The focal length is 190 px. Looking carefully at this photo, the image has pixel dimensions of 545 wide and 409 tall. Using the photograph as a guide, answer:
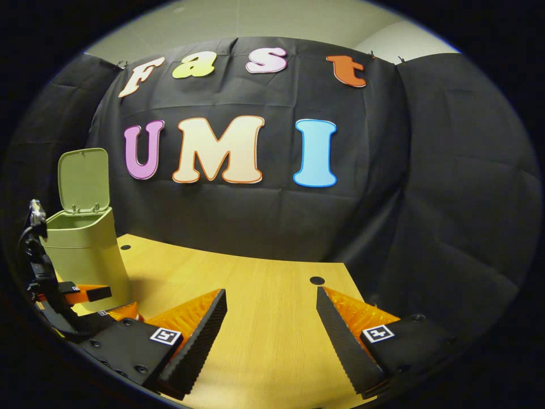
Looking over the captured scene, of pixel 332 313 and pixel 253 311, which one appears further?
pixel 253 311

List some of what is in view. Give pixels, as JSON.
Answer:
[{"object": "bin", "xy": [82, 250]}]

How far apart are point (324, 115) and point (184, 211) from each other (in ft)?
2.426

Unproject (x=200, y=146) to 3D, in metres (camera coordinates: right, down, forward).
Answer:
(-0.292, -0.269, 0.660)

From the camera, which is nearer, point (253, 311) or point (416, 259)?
point (253, 311)

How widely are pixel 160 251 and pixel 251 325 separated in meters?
0.564

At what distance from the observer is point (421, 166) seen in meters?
0.575

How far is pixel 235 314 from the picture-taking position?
41.8 centimetres

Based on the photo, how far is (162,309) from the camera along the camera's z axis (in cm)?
36.5

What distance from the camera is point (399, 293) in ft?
1.980

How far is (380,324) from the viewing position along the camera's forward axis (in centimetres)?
7.5

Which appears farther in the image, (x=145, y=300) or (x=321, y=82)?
(x=321, y=82)

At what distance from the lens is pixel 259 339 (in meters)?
0.329

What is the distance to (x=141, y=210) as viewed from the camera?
28.31 inches

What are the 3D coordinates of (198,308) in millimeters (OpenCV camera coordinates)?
(-55, 87, 105)

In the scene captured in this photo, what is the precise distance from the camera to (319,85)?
61.1 centimetres

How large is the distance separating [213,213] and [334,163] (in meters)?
0.536

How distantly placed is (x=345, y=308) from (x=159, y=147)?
864mm
